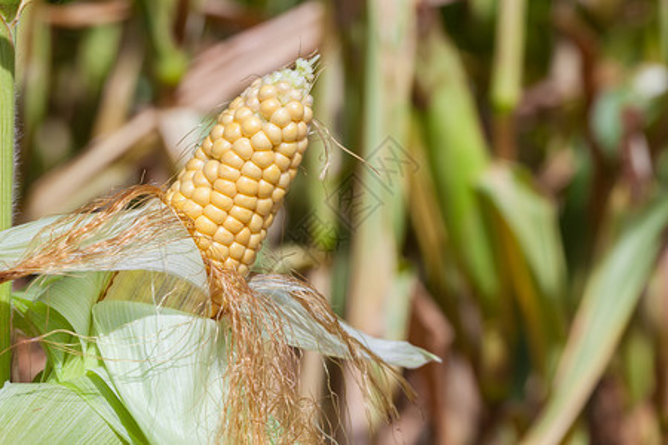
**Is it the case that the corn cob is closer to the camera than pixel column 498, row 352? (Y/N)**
Y.

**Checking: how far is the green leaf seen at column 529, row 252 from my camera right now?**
The photo places the green leaf seen at column 529, row 252 at a depth of 114.0 cm.

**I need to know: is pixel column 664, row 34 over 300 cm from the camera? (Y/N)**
N.

